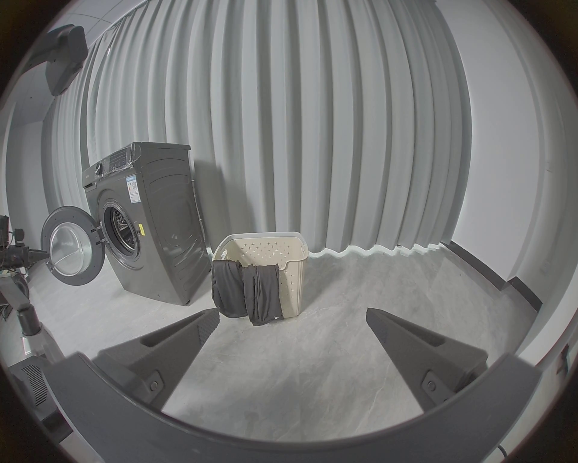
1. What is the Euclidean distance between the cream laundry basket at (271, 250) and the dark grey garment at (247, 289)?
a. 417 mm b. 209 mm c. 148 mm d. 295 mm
d
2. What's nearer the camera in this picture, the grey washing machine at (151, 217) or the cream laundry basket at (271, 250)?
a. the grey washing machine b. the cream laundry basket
a
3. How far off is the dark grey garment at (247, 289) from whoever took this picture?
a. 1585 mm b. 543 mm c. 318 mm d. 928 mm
b
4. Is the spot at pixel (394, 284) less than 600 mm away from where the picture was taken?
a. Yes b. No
b
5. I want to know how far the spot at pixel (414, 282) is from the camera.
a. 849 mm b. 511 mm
a
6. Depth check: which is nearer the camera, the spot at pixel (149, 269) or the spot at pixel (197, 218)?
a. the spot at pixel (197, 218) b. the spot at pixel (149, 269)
b
